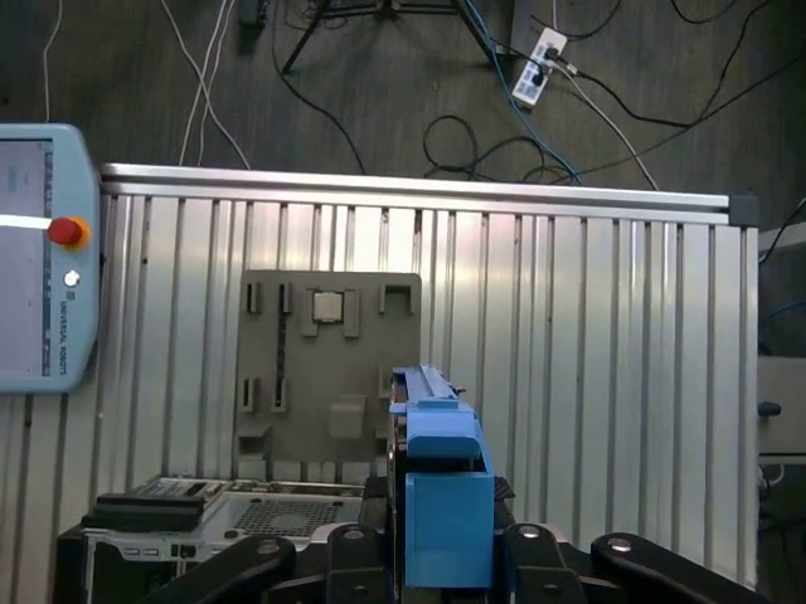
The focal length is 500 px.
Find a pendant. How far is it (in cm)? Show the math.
Pixel: (44, 258)
Opposite edges: (51, 123), (51, 393)
Size in the image = 393 - 123 = 270 px
Actual size ≈ 29.6 cm
Distance from the camera = focal length * actual size / size in the image = 500 * 29.6 / 270 = 54.8 cm
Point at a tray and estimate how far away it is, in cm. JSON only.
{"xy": [367, 354], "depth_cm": 57.2}
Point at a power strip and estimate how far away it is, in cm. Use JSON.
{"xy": [535, 69], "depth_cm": 145.5}
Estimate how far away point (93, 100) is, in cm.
143.7
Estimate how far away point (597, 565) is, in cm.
11.1
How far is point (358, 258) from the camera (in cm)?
58.9
